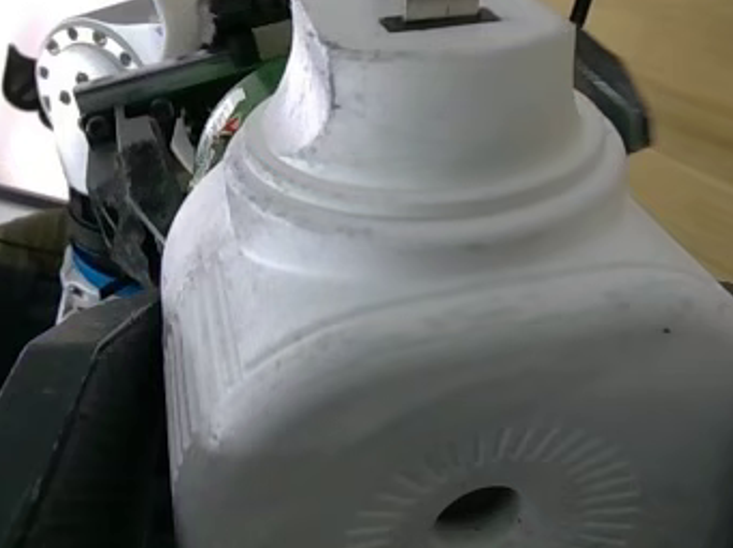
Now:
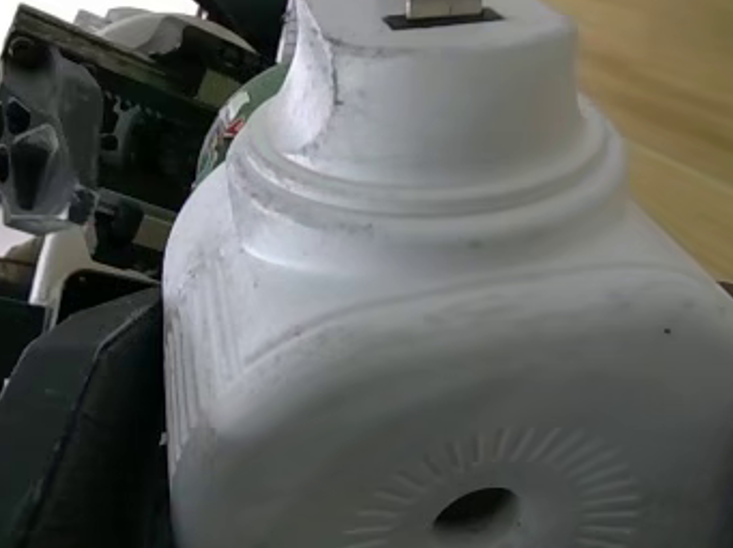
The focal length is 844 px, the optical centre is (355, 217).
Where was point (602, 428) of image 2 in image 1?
on the gripper
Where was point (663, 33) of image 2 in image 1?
[661, 36]
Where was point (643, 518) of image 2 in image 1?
on the gripper
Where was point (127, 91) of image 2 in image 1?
moved
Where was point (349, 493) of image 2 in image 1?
on the gripper
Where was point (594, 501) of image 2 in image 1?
on the gripper
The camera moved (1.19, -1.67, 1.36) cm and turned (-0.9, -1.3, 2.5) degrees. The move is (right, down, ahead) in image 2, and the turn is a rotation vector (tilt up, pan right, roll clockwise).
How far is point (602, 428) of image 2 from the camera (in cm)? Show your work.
Match in image 1: it moves with the camera, so can't triangulate
Depth ~ 7.2 cm
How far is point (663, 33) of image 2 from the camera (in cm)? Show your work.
Match in image 1: (661, 36)
Lens distortion: small
Corrected for the turn = (661, 36) rotated by (0.9, 1.3, -2.5) degrees = (675, 7)
Disparity in y = 7 - 33 = -26 px
Pixels from centre = 7 - 217 = -210 px
Depth = (focal length * move down - pixels from centre * move ahead) / disparity = (844 * (-1.67) - (-210) * 1.36) / (-26) = (-1409.48 - (-285.6)) / (-26) = -1123.88 / (-26) = 43.2 cm
